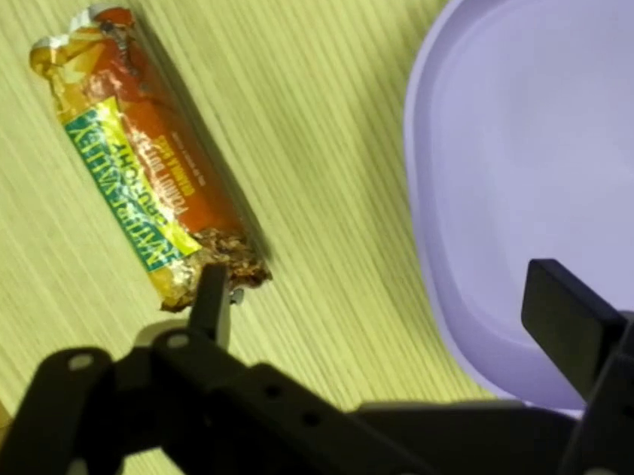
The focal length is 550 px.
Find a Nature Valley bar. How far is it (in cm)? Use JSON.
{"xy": [137, 152], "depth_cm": 20.7}
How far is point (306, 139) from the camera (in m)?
0.228
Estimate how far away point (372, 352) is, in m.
0.250
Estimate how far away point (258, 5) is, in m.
0.216
